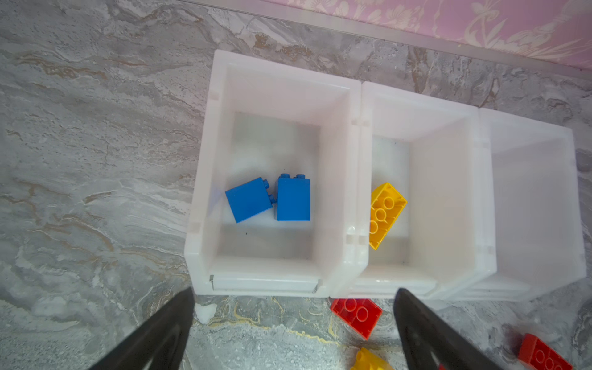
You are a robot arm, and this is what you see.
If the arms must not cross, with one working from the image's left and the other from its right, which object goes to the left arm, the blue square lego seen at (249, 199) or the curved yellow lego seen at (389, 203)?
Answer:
The blue square lego.
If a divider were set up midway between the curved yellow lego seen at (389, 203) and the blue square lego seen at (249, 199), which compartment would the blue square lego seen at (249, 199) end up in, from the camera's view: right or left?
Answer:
Left.
